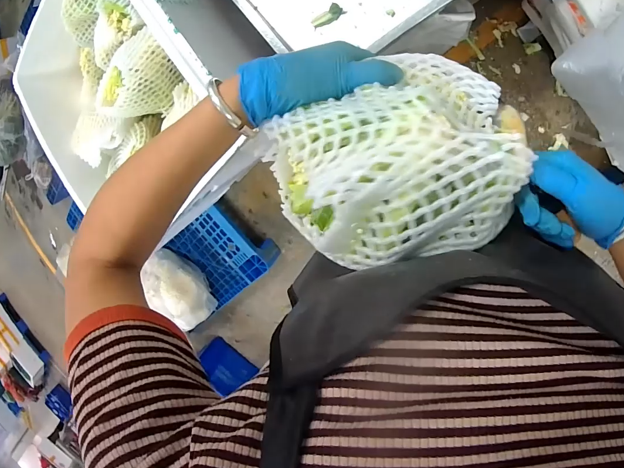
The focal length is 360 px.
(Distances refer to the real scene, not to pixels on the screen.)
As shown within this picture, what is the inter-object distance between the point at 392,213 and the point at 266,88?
0.136m

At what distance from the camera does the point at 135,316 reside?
22.5cm

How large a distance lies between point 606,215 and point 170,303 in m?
1.625

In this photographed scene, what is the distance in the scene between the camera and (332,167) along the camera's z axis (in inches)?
9.39

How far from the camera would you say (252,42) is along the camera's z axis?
1.839ft

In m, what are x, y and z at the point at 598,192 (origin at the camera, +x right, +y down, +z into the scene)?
(0.244, -0.035, 0.237)

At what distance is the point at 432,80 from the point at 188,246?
1.638 metres

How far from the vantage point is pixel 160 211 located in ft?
0.940

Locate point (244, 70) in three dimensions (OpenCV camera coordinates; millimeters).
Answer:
(-57, -124, 258)

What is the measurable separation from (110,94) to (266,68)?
0.442m

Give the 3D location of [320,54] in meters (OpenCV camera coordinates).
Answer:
(0.001, -0.149, 0.276)

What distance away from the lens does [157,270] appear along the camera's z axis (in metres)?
1.529

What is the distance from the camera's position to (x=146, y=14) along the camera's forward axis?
43.4 centimetres

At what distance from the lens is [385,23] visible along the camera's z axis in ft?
1.633

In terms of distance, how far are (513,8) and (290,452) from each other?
144.9 cm

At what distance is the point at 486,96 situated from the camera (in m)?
0.281

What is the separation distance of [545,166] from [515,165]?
65 millimetres

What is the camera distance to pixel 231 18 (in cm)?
55.5
